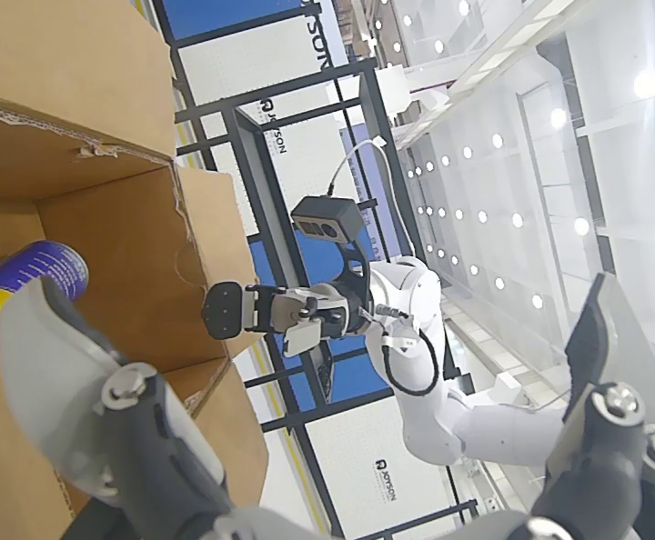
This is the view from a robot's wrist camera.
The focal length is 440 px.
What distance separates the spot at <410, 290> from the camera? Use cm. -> 51.0 cm
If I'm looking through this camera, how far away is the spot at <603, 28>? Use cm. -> 389.8 cm
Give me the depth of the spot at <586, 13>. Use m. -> 4.027 m
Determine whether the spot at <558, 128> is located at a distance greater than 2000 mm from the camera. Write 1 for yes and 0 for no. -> 1
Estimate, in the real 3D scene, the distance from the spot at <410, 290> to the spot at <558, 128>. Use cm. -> 528.0 cm
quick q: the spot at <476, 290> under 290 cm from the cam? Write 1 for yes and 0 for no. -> 0
